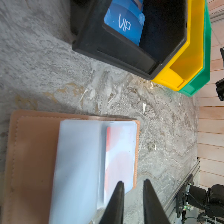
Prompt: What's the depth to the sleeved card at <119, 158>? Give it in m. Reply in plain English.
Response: The range from the camera to the sleeved card at <119, 158> is 0.165 metres.

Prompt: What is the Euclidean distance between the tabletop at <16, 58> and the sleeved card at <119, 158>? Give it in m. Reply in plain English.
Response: The distance of the tabletop at <16, 58> from the sleeved card at <119, 158> is about 0.136 metres.

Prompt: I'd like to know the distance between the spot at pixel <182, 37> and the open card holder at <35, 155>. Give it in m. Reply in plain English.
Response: Measured in 3D, the distance from the spot at pixel <182, 37> to the open card holder at <35, 155> is 0.189 metres.

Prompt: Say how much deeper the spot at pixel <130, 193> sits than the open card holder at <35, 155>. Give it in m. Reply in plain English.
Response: Compared with the open card holder at <35, 155>, the spot at pixel <130, 193> is farther from the lens by 0.091 metres.

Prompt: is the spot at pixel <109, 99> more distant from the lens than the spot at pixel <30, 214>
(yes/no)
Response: yes

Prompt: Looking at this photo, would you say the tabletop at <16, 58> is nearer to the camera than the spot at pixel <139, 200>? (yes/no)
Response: yes

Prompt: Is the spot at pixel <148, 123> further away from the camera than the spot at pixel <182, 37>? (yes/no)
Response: yes

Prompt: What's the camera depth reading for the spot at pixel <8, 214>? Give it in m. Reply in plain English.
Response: Looking through the camera, the spot at pixel <8, 214> is about 0.102 metres away.

